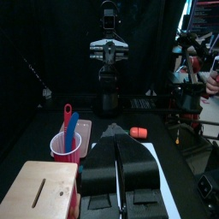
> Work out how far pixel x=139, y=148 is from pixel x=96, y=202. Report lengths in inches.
1.6
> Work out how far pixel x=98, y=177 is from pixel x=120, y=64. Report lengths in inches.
32.2
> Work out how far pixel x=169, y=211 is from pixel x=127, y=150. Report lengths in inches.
1.4
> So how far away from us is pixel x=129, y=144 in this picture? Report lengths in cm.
9.9
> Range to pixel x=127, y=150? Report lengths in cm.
9.1
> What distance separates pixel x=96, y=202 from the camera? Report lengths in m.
0.069
